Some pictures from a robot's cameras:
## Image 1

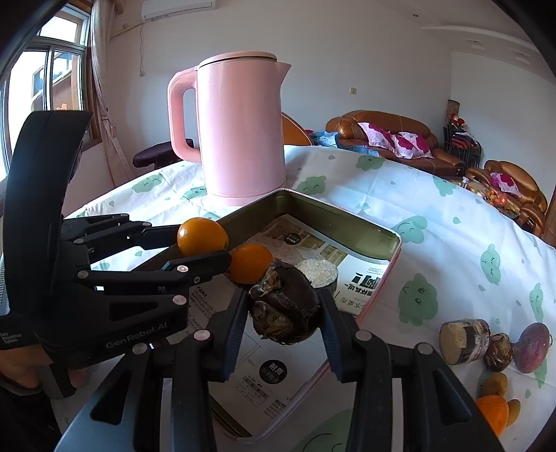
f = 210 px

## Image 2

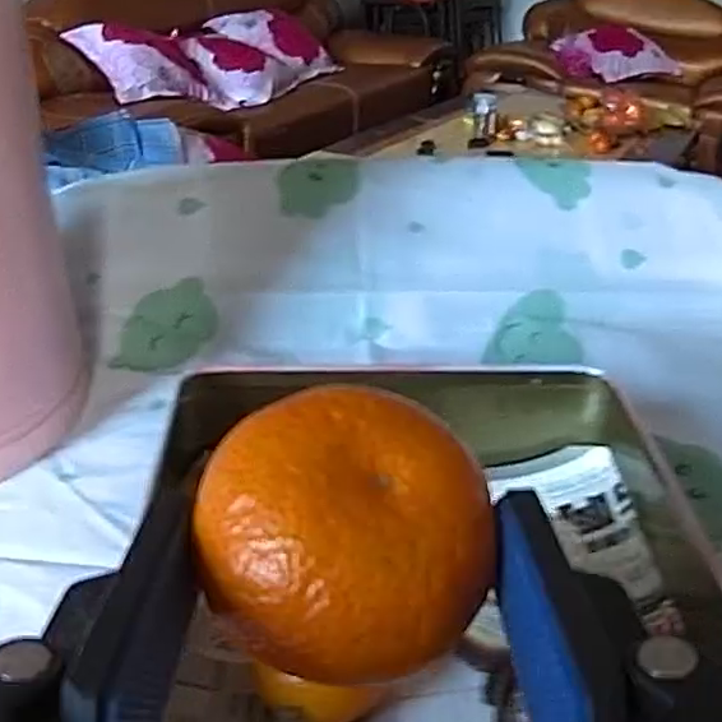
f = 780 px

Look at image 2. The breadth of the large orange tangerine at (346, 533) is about 0.043 m.
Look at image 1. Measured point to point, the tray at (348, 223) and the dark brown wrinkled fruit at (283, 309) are 0.141 m apart.
